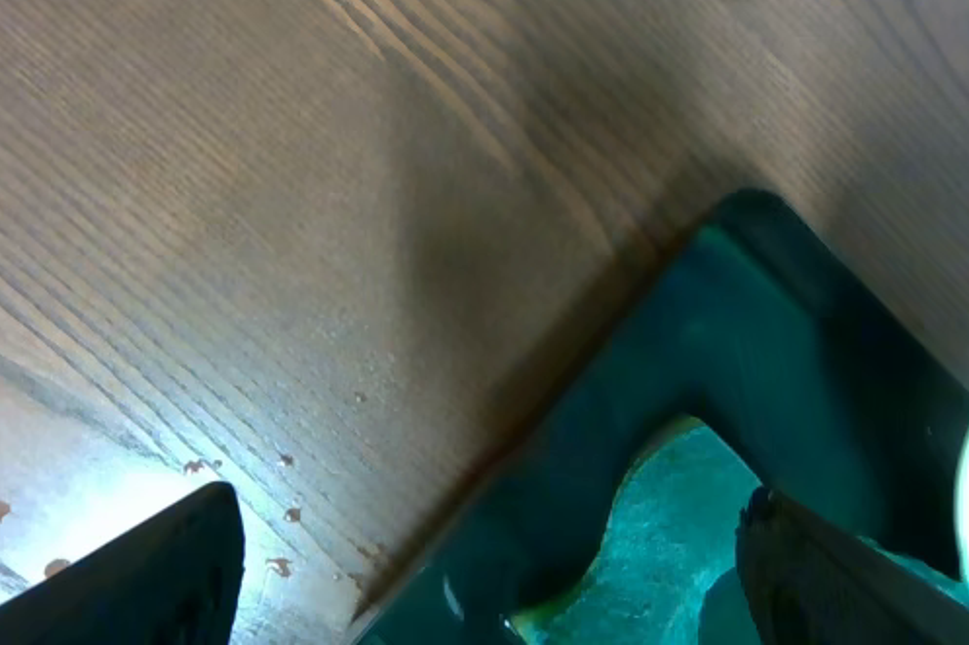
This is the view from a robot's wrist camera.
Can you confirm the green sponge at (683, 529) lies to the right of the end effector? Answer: yep
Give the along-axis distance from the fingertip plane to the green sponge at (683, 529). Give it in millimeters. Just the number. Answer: 116
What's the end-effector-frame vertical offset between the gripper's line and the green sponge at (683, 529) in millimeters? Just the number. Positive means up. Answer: -124
